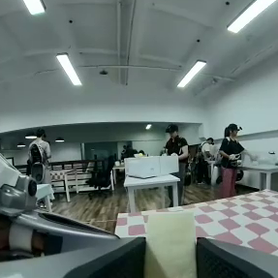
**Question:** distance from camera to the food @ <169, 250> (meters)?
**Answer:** approx. 0.09 m

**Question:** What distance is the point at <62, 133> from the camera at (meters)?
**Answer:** approx. 5.32 m

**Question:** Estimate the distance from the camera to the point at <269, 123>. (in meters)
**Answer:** approx. 2.35 m

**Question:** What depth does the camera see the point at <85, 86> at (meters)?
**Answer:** approx. 4.68 m

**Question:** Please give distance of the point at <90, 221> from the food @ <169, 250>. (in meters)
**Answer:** approx. 2.65 m

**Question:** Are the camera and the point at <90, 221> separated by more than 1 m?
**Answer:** yes

